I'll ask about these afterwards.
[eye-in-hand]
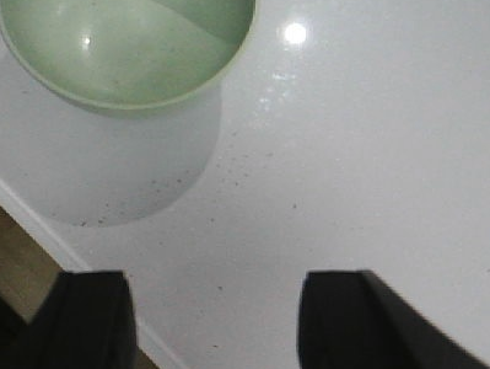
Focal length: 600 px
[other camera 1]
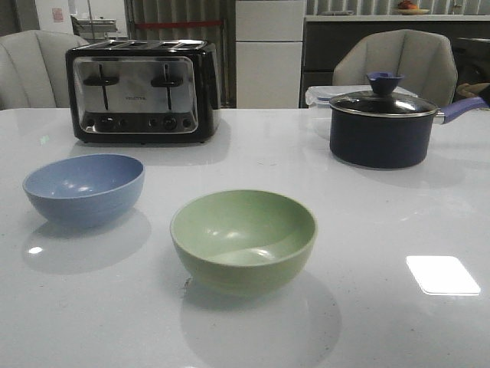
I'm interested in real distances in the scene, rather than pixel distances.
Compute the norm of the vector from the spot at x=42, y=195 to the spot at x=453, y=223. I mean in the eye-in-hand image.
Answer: approx 22 cm
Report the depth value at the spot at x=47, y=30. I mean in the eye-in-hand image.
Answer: Its depth is about 31 cm.
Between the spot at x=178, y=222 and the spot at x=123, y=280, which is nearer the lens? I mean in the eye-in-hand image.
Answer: It looks like the spot at x=123, y=280 is nearer.
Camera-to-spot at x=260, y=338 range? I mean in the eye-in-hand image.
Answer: It's roughly 31 cm from the lens.
